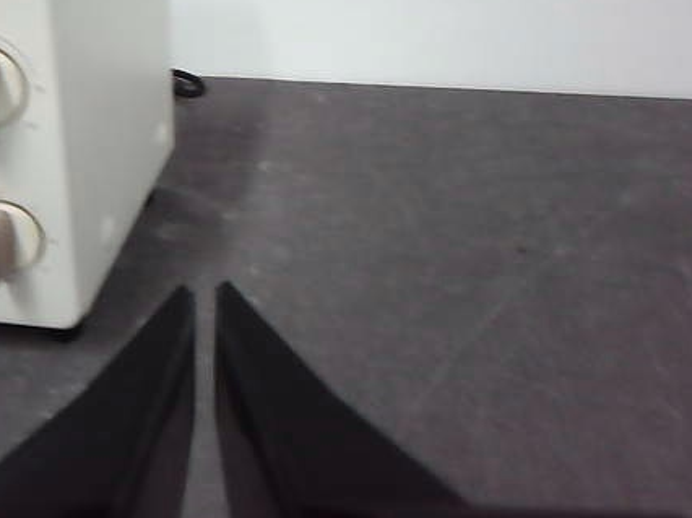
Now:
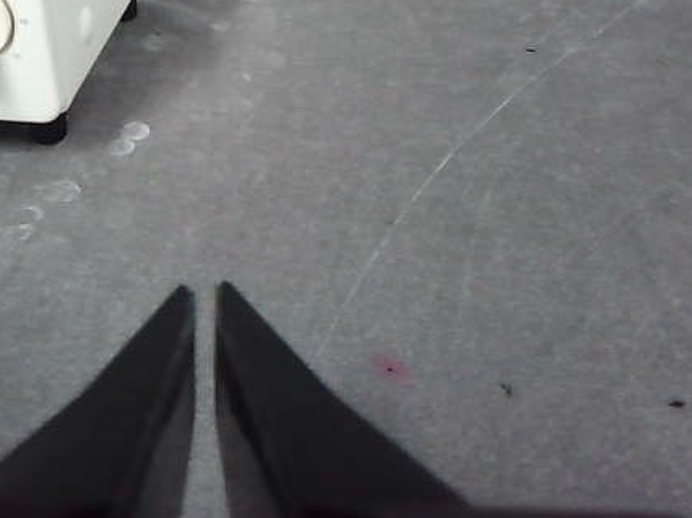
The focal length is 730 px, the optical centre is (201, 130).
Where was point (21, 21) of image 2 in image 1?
[51, 241]
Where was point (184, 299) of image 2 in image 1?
on the gripper
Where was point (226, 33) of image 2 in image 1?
[235, 222]
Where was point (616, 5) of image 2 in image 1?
[602, 204]
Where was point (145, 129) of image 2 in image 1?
hidden
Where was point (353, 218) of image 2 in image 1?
hidden
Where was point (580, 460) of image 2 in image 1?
out of view
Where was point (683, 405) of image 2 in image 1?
out of view
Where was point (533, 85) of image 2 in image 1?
[525, 289]
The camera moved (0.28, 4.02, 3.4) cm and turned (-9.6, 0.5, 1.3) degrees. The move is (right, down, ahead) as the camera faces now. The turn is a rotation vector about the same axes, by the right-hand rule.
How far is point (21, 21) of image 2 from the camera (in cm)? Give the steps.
Same point in image 1: (51, 241)
Lens distortion: small
Without the rotation = (51, 241) rotated by (9.6, -0.5, -1.3) degrees = (47, 121)
Shift in y = 121 - 21 = 100 px
Pixels from centre = 121 - 130 = -9 px
Depth = (focal length * move down - pixels from centre * move ahead) / shift = (730 * 4.02 - (-9) * 3.4) / 100 = (2934.6 - (-30.6)) / 100 = 2965.2 / 100 = 29.7 cm
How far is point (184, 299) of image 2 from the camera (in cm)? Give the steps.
Same point in image 1: it moves with the camera, so can't triangulate
Depth ≈ 11.3 cm
